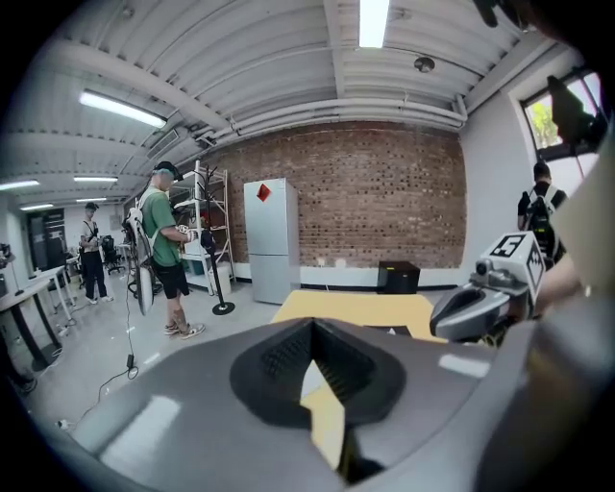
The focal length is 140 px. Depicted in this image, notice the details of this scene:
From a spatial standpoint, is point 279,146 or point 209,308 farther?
point 279,146

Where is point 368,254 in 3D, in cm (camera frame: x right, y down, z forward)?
(81.4, 10.6, 200.4)

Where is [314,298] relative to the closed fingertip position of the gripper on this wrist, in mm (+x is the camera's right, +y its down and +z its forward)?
(4, 161, 471)

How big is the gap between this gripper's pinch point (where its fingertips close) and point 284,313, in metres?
0.422

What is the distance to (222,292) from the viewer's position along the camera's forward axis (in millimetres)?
1935

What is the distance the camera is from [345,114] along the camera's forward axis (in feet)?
5.109

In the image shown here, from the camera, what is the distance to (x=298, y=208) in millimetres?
2091

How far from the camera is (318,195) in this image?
200.8 cm

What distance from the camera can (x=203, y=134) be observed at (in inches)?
68.34

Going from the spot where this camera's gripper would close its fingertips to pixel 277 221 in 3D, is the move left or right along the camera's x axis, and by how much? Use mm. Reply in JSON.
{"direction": "left", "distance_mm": 387}

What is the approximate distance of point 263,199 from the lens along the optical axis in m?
1.528

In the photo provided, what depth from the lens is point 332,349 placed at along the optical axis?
0.085m

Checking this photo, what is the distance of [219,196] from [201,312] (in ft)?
6.423

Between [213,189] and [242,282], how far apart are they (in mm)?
1820

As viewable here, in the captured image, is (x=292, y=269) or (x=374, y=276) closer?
(x=292, y=269)

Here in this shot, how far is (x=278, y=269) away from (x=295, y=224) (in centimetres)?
65.8

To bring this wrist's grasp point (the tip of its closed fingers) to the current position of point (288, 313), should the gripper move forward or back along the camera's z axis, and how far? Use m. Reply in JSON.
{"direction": "forward", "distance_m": 0.367}

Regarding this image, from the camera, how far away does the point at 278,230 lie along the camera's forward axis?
156.3 centimetres

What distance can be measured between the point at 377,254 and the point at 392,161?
134.8 centimetres

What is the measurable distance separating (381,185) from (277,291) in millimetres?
1980

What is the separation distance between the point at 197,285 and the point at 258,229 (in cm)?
186.0

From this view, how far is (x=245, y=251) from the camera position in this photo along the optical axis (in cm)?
239.4

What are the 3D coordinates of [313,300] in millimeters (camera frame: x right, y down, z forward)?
(7, 216, 564)

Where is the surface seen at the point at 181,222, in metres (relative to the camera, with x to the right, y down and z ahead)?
(-2.601, -0.486, 2.292)
